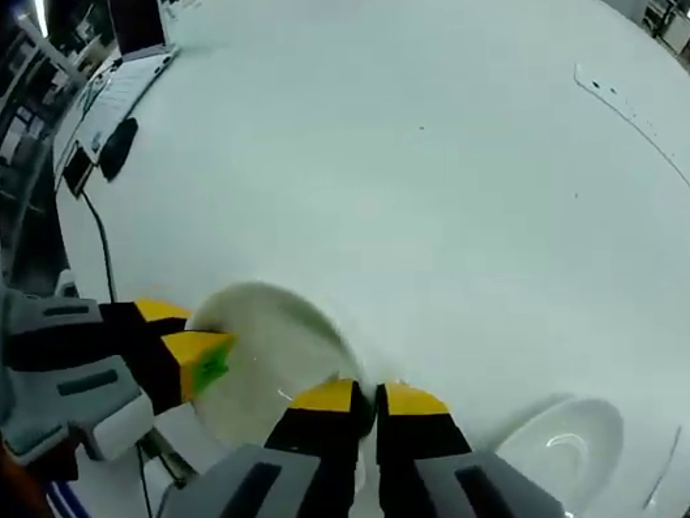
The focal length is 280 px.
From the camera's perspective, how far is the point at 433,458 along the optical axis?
2.33 inches

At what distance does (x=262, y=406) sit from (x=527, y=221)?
217mm

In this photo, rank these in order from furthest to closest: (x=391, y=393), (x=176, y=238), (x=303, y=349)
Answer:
(x=176, y=238) → (x=303, y=349) → (x=391, y=393)

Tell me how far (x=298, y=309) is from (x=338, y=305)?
5.7cm

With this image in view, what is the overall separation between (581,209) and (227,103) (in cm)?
37.2

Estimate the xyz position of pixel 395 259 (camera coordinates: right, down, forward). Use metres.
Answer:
(0.035, 0.000, 0.188)

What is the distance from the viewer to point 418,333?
0.575ft

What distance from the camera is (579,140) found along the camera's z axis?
171 mm

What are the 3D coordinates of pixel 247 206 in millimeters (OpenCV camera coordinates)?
(-84, -44, 222)

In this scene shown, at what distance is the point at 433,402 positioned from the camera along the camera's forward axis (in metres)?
0.090

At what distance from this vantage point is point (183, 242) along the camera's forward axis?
0.231m

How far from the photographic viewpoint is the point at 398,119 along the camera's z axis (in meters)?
0.210

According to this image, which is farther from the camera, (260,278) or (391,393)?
(260,278)

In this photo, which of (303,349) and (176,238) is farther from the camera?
(176,238)

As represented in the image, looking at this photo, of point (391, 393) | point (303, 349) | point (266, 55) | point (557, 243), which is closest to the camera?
point (391, 393)

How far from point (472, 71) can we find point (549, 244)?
0.611ft

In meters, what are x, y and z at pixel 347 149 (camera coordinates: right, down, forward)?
(0.001, -0.089, 0.213)

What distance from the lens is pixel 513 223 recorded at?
0.174m

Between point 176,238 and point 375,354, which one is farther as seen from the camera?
point 176,238

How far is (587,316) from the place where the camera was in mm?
147

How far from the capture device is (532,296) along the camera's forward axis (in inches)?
6.37

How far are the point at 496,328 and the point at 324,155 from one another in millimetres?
187

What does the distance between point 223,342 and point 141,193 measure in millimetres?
260
